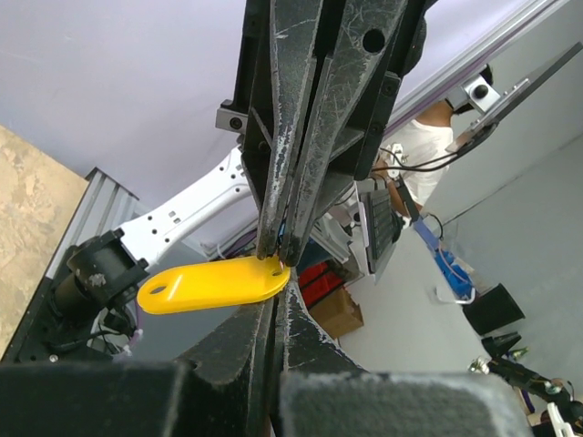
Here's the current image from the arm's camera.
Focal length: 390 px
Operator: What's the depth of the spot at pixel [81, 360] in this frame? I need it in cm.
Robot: 50.5
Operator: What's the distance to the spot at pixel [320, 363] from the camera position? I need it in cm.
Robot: 7.2
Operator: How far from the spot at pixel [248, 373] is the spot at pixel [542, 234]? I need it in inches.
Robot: 120.3
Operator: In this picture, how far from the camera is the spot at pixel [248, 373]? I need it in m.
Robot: 0.067
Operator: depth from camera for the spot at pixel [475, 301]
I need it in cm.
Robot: 247.5
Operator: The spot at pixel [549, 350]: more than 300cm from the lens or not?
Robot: No.
